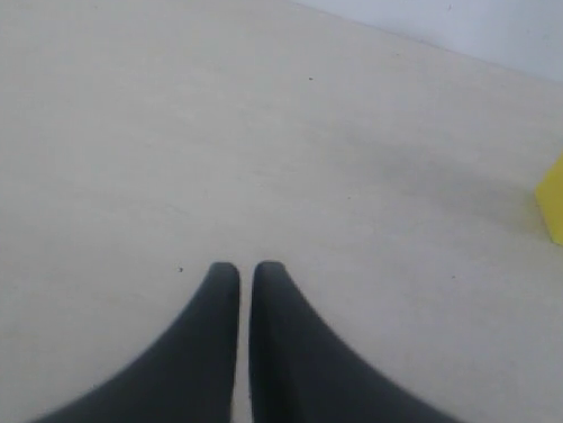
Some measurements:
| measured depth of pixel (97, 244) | 31.4 cm. |
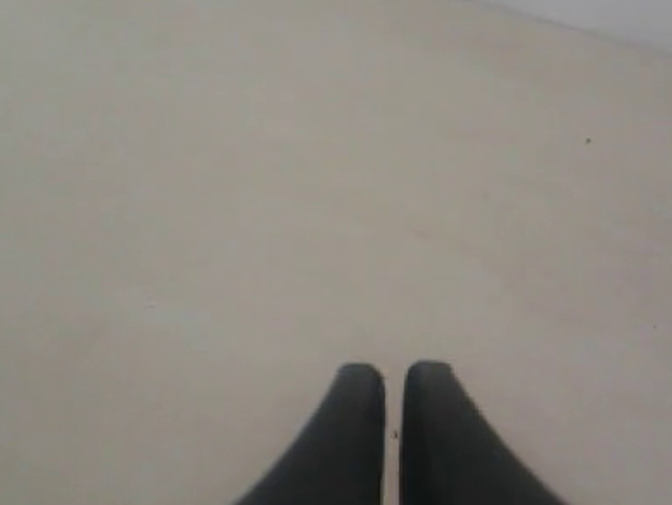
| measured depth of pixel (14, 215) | 39.4 cm. |
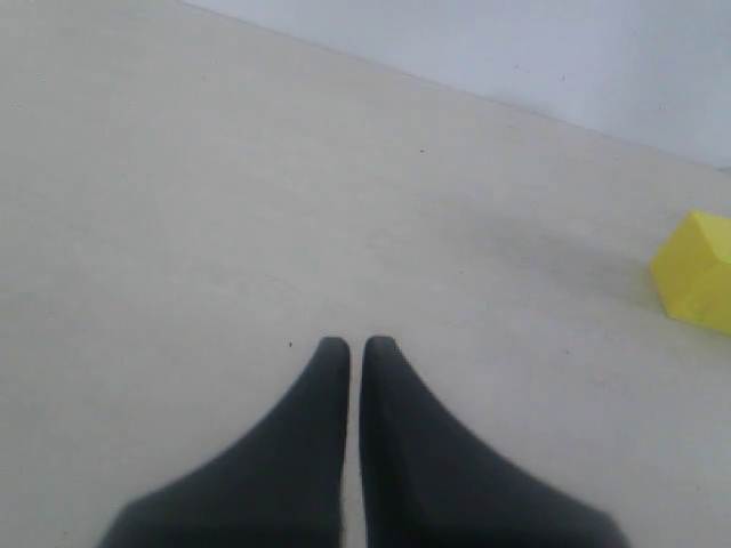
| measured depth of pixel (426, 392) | 9.0 cm. |
